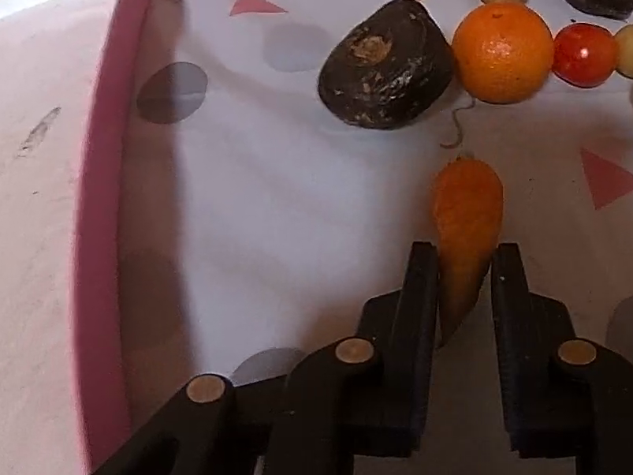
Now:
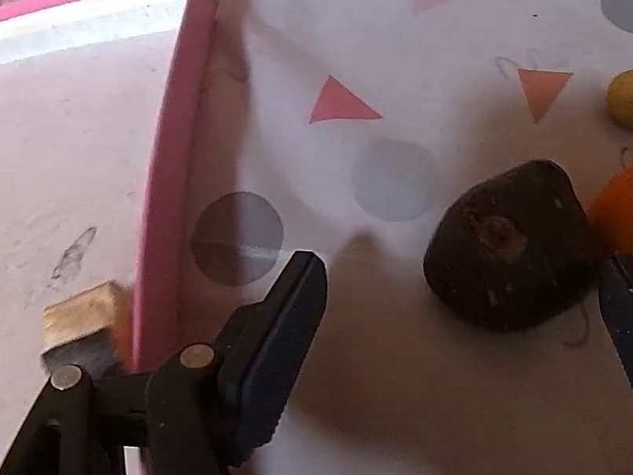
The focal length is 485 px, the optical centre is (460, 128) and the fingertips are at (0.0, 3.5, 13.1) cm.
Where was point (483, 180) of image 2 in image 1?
[360, 23]
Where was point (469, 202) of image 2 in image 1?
[349, 37]
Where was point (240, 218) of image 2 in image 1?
[175, 79]
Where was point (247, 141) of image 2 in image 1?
[181, 37]
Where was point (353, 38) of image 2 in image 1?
out of view
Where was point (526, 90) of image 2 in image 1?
out of view
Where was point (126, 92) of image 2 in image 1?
[82, 22]
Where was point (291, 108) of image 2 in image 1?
[215, 10]
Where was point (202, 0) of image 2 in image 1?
out of view
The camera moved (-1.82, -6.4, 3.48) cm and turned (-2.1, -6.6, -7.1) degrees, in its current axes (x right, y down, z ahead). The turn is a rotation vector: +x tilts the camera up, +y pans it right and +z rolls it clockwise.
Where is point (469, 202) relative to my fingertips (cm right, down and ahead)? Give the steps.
Same point in image 1: (349, 37)
Lens distortion: small
With the camera's turn undone = (349, 37) rotated by (2.1, 6.6, 7.1) degrees = (419, 11)
Disparity in y = 11 - 202 = -191 px
Pixels from centre = 11 - 128 = -117 px
Depth = (focal length * move down - pixels from centre * move ahead) / disparity = (485 * (-6.4) - (-117) * 3.48) / (-191) = (-3104 - (-407.16)) / (-191) = -2696.84 / (-191) = 14.1 cm
Right of the camera = (x - centre x) * depth / focal length = (469 - 460) * 14.1 / 485 = 0.3 cm
Down from the camera = (y - centre y) * depth / focal length = (202 - 128) * 14.1 / 485 = 2.2 cm
From the fingertips = (right, down, depth) - fingertips = (0.3, 2.2, 14.1) - (0.0, 3.5, 13.1) = (0.3, -1.3, 1.0) cm
Is that point where the fingertips would close? maybe
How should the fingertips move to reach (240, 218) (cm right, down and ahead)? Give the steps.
Same point in image 1: (175, 79)
Lens distortion: too large to triangulate
Depth: about 13.7 cm
Right of the camera: about -6.8 cm
Down from the camera: about 2.8 cm
From the fingertips = (right, down, depth) - fingertips = (-6.8, 2.8, 13.7) - (0.0, 3.5, 13.1) = (-6.8, -0.7, 0.6) cm
Is that point where the fingertips would close? no
